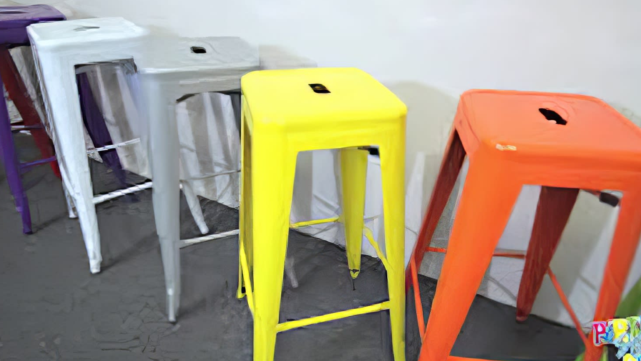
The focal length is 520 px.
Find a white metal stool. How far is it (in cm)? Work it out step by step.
Location: (159, 105)
Opposite edges: (170, 320), (195, 38)
Size in pixels = √((195 - 170)² + (320 - 38)²) = 283 px
Actual size ≈ 71.0 cm
Distance = focal length × actual size / size in pixels = 520 × 71.0 / 283 = 130.5 cm
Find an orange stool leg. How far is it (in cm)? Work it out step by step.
Location: (438, 199)
Opposite edges: (405, 289), (458, 137)
Size in pixels = √((458 - 405)² + (289 - 137)²) = 161 px
Actual size ≈ 41.1 cm
Distance = focal length × actual size / size in pixels = 520 × 41.1 / 161 = 132.7 cm
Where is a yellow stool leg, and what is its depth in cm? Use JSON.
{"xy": [395, 236], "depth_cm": 121.4}
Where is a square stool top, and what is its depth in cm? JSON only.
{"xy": [554, 128], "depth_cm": 102.1}
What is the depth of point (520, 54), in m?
1.364
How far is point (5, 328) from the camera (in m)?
1.548
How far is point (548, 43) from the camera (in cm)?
132.7
